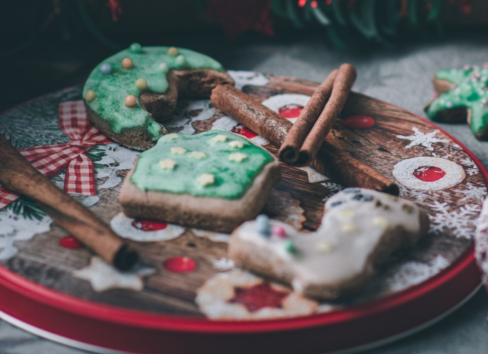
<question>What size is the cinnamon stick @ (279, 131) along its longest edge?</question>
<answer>82 mm</answer>
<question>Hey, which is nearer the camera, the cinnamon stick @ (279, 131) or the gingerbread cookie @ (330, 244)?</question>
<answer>the gingerbread cookie</answer>
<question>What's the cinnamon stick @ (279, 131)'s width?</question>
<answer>10 mm</answer>
